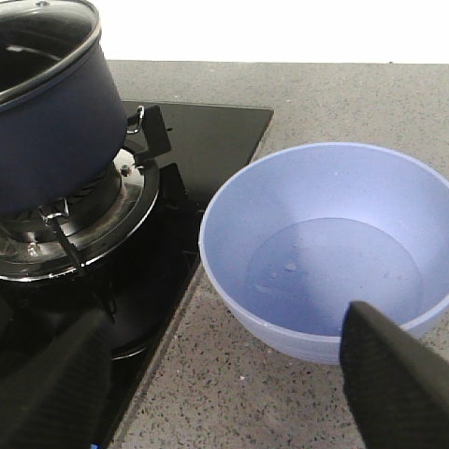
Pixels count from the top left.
(1) What is the projected distance from the fingertips to the pot seen at 24,114 along the approach direction? Use metres.
Solution: roughly 0.181 m
(2) What's the planar correction from the current tool axis to the pot seen at 24,114? Use metres.
Solution: left: 0.118 m / up: 0.030 m
